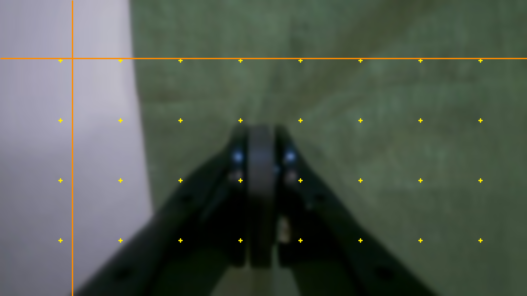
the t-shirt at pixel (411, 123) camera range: 138 millimeters
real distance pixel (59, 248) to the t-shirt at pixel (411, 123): 154 millimeters
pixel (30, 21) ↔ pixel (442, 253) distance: 189 millimeters
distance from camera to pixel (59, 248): 134 millimeters
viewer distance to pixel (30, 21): 131 millimeters
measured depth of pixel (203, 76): 135 millimeters
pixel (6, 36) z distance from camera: 133 millimeters
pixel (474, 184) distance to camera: 139 millimeters
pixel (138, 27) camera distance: 128 millimeters
